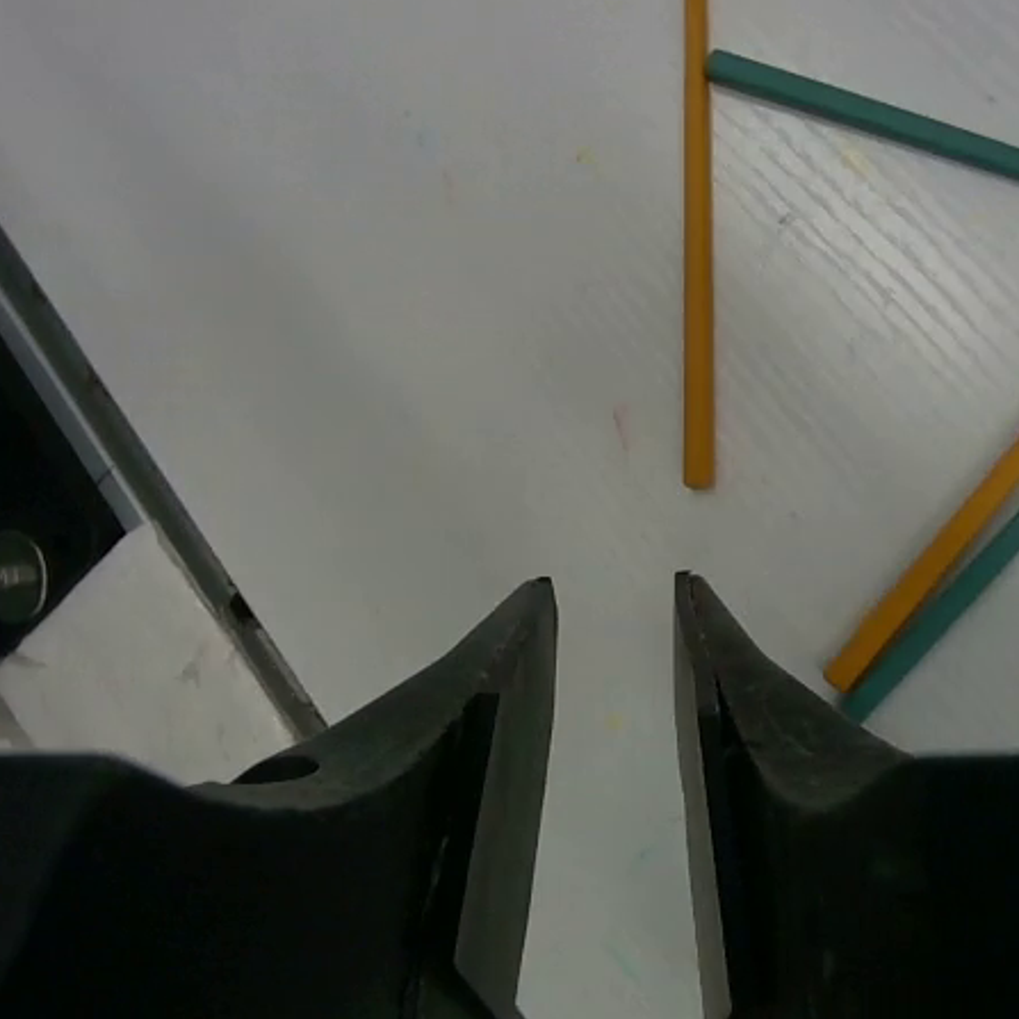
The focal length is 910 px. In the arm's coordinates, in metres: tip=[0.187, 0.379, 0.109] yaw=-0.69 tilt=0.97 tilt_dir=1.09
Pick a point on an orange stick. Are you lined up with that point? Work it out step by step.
Orange stick: pixel (696, 201)
Going straight down, the gripper lands at: (719, 575)
Error right in the image ≈ -0.003 m
Error up in the image ≈ 0.093 m
Image right, in the arm's axes = (cos(yaw), sin(yaw)) = (cos(-0.69), sin(-0.69)) = (0.771, -0.637)
Image up, in the arm's axes = (-sin(yaw), cos(yaw)) = (0.637, 0.771)
Move = error right × image right + error up × image up = -0.003 × (0.771, -0.637) + 0.093 × (0.637, 0.771) = (0.057, 0.074) m
Goal = tip + move = (0.187, 0.379) + (0.057, 0.074) = (0.244, 0.453) m
Length of the move = √(0.057² + 0.074²) = 0.093 m
Lined up (within 0.02 m)? 0.093 ≥ 0.02, so no
